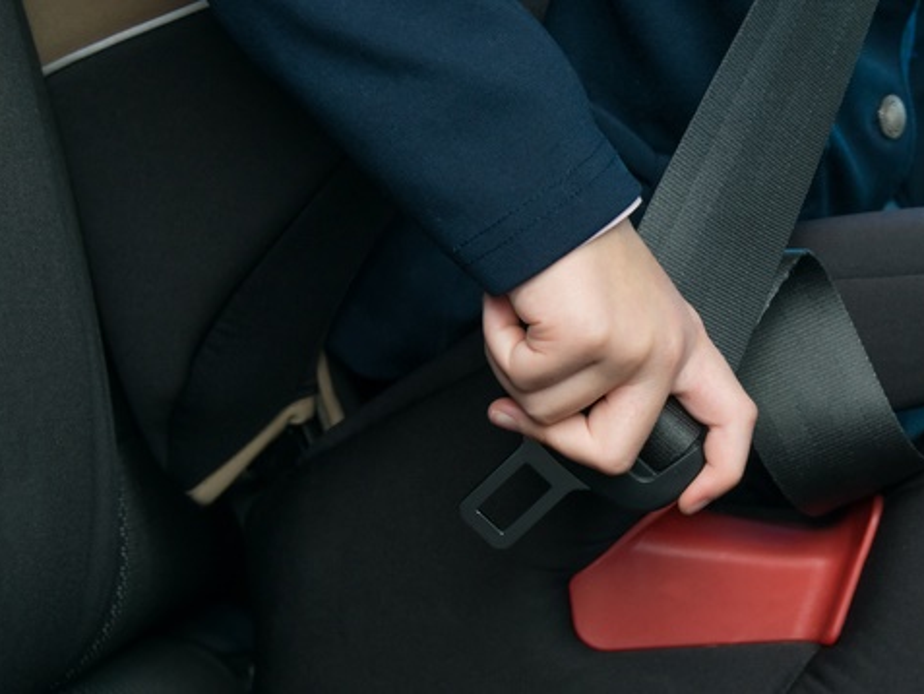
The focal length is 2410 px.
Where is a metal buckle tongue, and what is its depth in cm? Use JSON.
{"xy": [570, 481], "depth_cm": 88.6}
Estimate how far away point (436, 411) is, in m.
0.961
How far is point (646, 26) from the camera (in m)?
0.987
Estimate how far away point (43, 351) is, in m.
0.853
